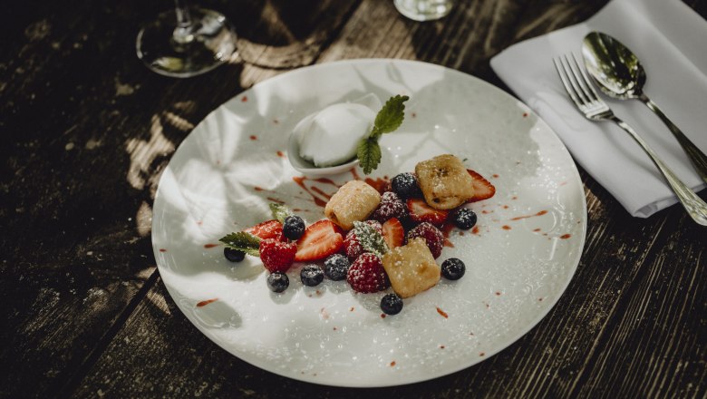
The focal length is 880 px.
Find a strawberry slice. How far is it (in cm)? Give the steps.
Position in the image: (319, 241)
Opposite edges: (295, 257), (339, 229)
Apparent span = sqrt((339 - 295)^2 + (257 - 229)^2) = 52 px
Physical span: about 3.3 cm
Distance from the camera = focal length * physical span / apparent span = 880 * 3.3 / 52 = 55.8 cm
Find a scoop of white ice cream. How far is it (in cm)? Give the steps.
Position in the image: (334, 132)
Opposite edges: (299, 153), (379, 102)
Apparent span = sqrt((379 - 299)^2 + (153 - 102)^2) = 95 px
Physical span: about 6.5 cm
Distance from the camera = focal length * physical span / apparent span = 880 * 6.5 / 95 = 60.2 cm
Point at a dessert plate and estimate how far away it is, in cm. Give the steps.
Position in the image: (330, 310)
Opposite edges: (152, 238), (584, 216)
Apparent span = sqrt((584 - 152)^2 + (238 - 216)^2) = 433 px
Physical span: about 27.4 cm
Distance from the camera = focal length * physical span / apparent span = 880 * 27.4 / 433 = 55.7 cm
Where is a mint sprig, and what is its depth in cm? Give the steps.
Position in the image: (379, 130)
Opposite edges: (361, 167), (401, 95)
Apparent span = sqrt((401 - 361)^2 + (167 - 95)^2) = 82 px
Physical span: about 5.5 cm
Distance from the camera = focal length * physical span / apparent span = 880 * 5.5 / 82 = 59.0 cm
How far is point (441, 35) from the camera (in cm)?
70.1
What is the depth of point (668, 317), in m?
0.53
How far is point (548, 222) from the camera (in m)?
0.56
